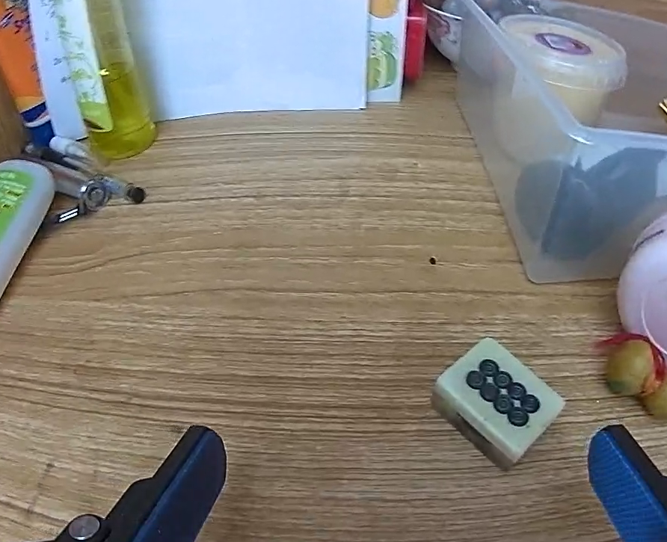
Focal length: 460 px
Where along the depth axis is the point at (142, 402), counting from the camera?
About 0.145 meters
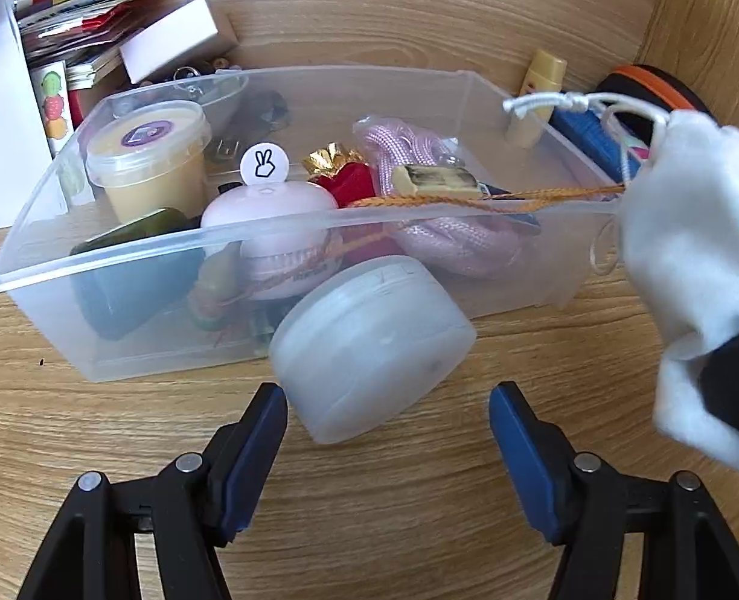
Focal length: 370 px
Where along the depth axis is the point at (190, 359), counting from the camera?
About 0.136 meters
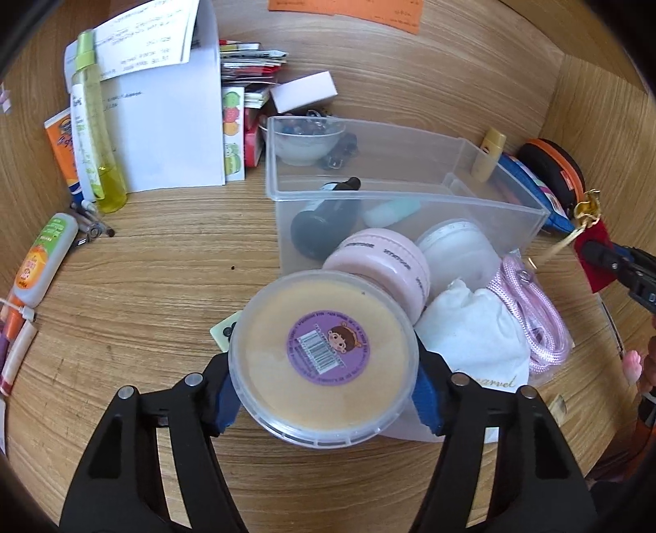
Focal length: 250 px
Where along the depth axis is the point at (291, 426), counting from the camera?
About 0.064 meters
